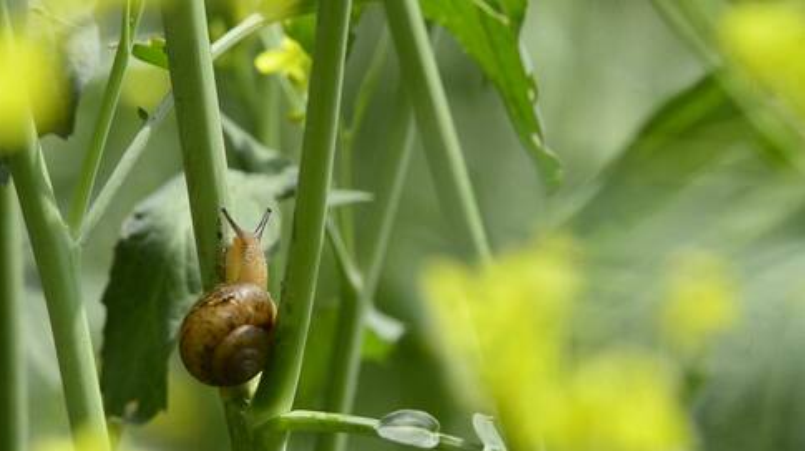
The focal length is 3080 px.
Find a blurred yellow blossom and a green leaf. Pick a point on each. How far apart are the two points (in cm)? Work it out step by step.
Blurred yellow blossom: pixel (540, 365), depth ~ 39.2 cm
Green leaf: pixel (165, 287), depth ~ 48.3 cm
Offset in the image plane ~ 5.4 cm
Depth offset = 48.3 - 39.2 = 9.1 cm
Distance = sqrt(offset in the image plane**2 + depth offset**2) = sqrt(5.4**2 + 9.1**2) = 10.6 cm
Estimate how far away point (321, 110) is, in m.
0.415
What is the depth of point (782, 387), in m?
0.410
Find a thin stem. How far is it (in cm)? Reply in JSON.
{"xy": [150, 130], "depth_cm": 44.1}
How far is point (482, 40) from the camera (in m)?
0.478
